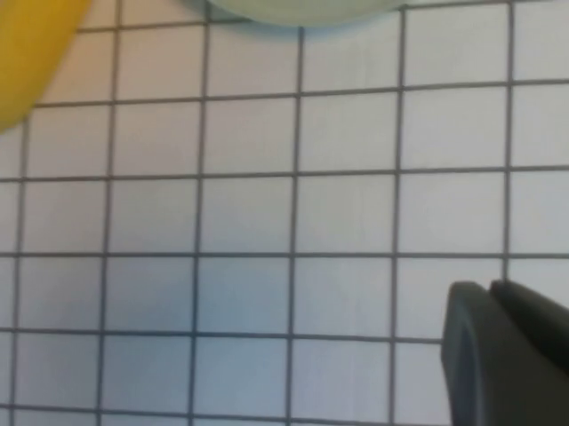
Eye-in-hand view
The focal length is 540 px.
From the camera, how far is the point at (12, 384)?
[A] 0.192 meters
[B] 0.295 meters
[B] 0.295 meters
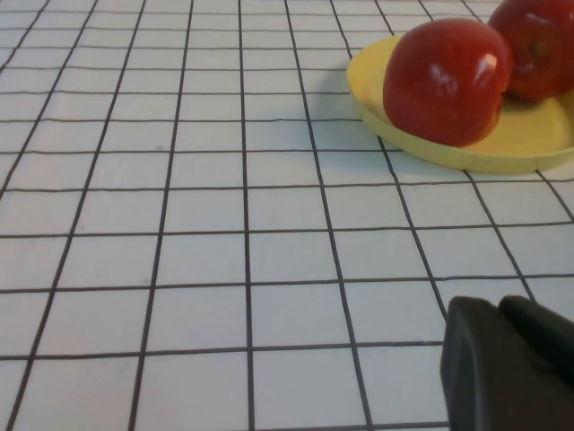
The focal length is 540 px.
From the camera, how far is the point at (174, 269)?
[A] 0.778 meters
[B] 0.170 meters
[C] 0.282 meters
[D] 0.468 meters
[C] 0.282 meters
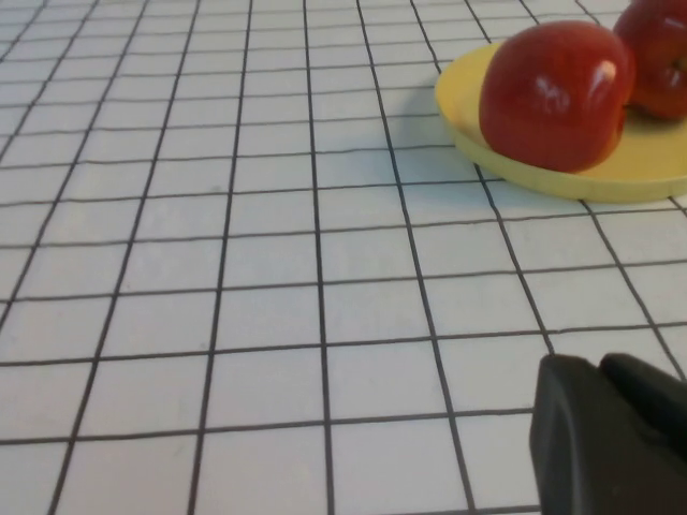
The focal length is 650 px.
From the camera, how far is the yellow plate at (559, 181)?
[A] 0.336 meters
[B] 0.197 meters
[A] 0.336 meters
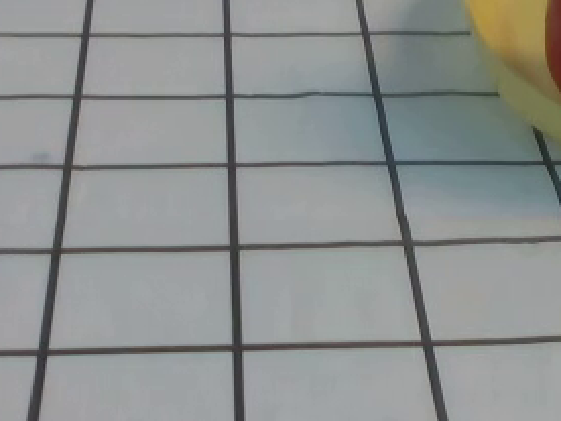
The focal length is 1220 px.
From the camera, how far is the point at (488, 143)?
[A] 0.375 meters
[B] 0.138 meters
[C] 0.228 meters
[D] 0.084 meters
[A] 0.375 meters
